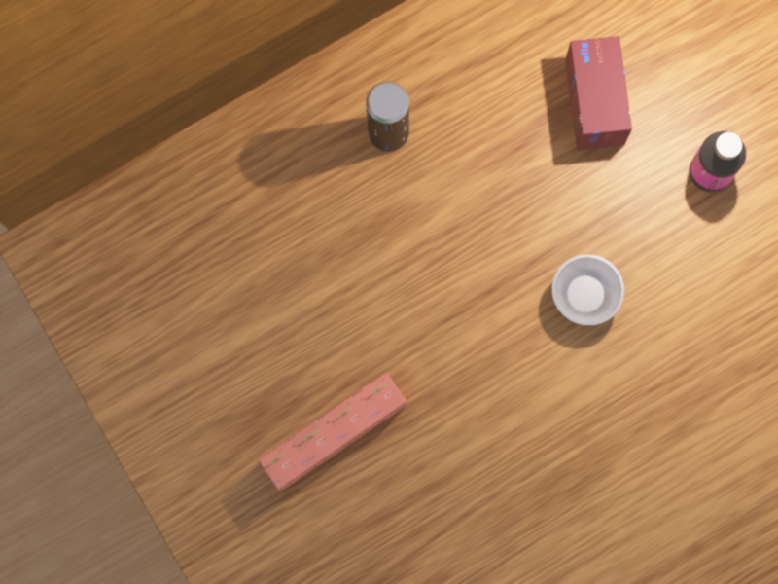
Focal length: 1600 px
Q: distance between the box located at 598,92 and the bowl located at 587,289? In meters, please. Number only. 0.25
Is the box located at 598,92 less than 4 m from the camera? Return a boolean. true
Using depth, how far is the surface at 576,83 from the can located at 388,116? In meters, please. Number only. 0.25
